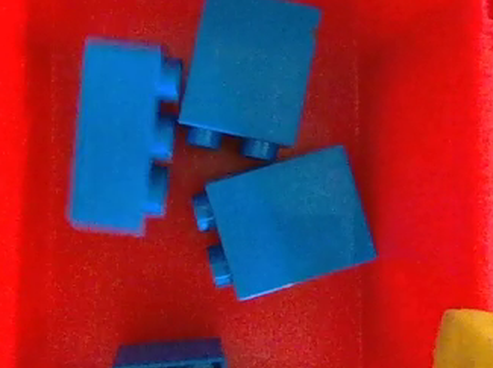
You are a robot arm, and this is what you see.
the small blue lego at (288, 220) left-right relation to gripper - right
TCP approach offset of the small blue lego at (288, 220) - 2.4 in
